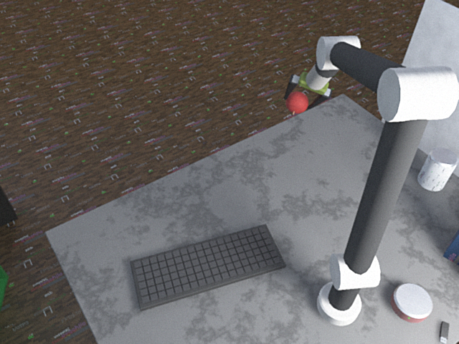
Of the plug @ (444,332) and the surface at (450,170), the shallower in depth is the plug @ (444,332).
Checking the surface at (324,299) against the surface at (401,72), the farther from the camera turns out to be the surface at (324,299).
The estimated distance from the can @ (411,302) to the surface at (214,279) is 0.448 meters.
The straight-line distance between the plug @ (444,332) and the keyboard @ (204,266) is 0.553 meters.
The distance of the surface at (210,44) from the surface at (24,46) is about 1.459 meters.
